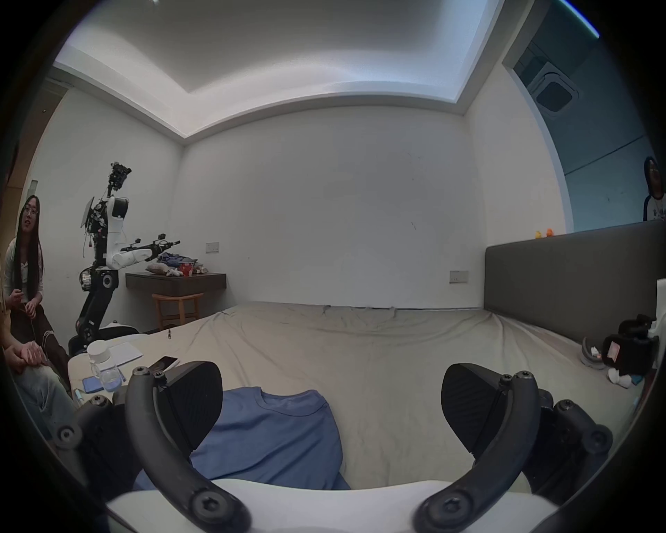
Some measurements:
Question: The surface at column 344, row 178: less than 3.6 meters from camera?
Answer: Yes

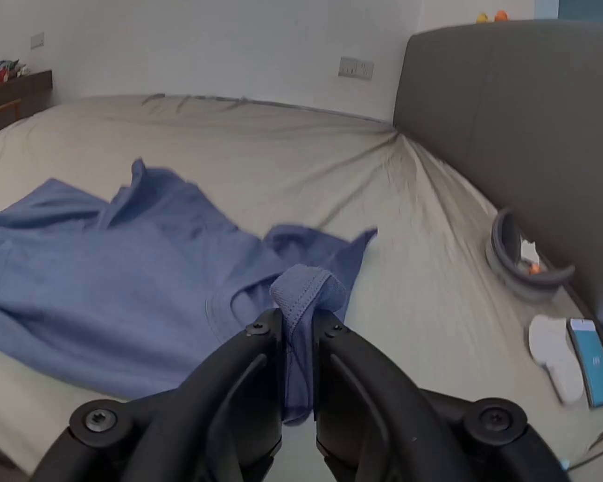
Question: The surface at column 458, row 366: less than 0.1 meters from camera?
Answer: No

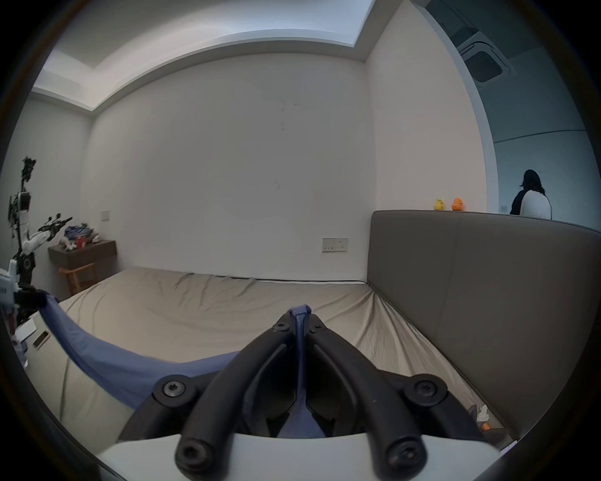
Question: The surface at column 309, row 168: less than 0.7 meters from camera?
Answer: No

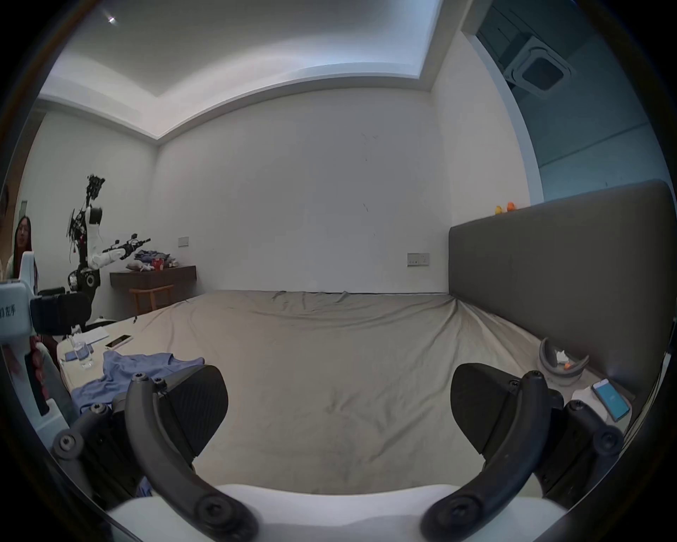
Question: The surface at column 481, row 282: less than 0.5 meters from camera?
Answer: No

